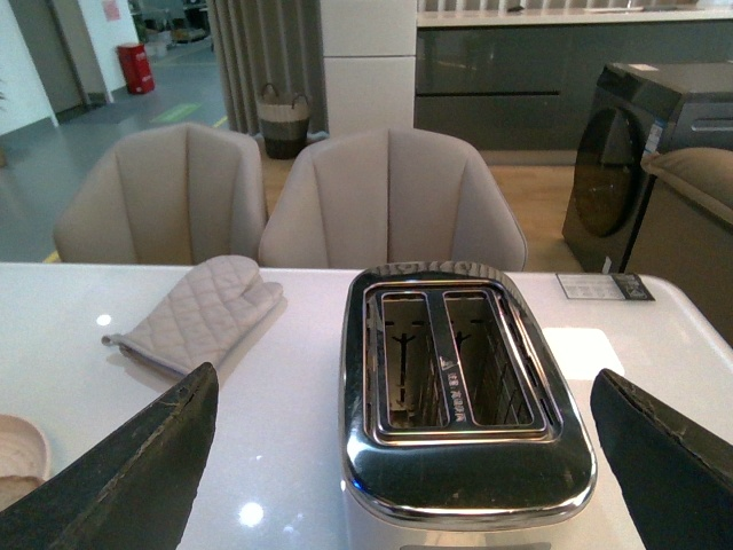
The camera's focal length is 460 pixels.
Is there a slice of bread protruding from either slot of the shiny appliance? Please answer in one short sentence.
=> No, no bread is protruding from either slot.
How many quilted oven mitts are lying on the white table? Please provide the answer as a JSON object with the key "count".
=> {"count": 1}
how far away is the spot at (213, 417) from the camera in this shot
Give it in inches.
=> 3.8 inches
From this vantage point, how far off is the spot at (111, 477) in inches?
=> 2.6 inches
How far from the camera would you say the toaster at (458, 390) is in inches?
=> 12.0 inches
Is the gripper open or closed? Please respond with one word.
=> Open
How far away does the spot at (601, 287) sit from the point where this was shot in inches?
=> 28.8 inches
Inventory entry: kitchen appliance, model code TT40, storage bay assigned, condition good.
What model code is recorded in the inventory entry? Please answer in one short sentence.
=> The recorded model code is TT40.
